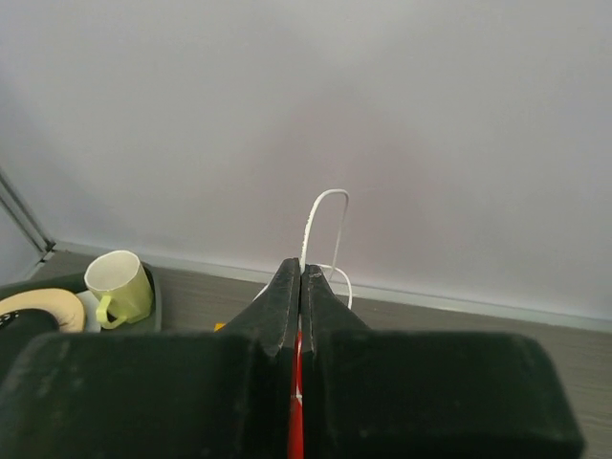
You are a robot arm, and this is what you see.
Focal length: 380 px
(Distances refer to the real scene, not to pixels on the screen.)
As the crow flies, the spot at pixel <531, 202> to the spot at pixel <589, 348> is 0.28 m.
The camera depth at the spot at pixel <589, 348> is 0.59 m.
Out of the spot at pixel <27, 356> and the spot at pixel <492, 90>, closest to the camera is the spot at pixel <27, 356>.
The spot at pixel <16, 54> has a depth from the camera of 0.51 m.
The spot at pixel <229, 51> sits 0.45 m from the camera.
The spot at pixel <288, 43> has a depth from the camera of 0.43 m.
